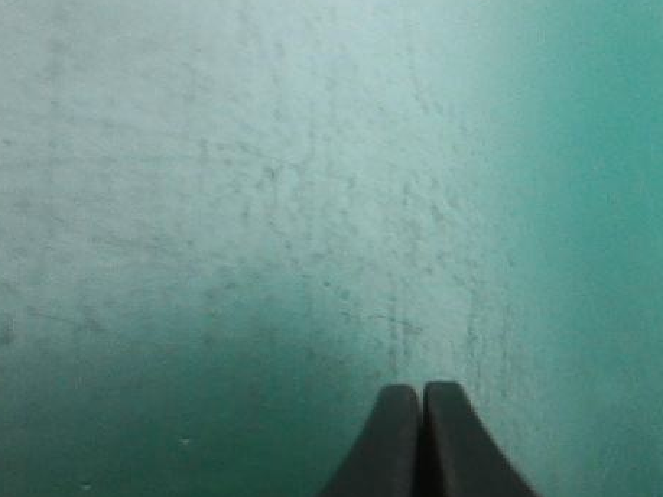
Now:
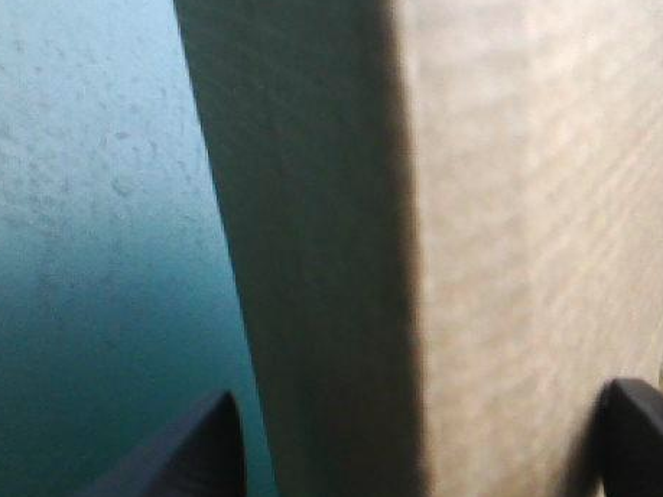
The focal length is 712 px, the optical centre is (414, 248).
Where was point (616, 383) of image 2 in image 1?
on the gripper
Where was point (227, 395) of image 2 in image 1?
on the gripper
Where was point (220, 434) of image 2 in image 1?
on the gripper
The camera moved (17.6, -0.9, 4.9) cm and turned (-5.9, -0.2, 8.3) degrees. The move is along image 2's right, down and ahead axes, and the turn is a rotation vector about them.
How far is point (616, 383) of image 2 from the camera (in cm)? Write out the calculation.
In image 1: it moves with the camera, so can't triangulate
Depth: about 11.5 cm
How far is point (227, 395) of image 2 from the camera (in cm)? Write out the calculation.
In image 1: it moves with the camera, so can't triangulate
Depth: about 11.1 cm
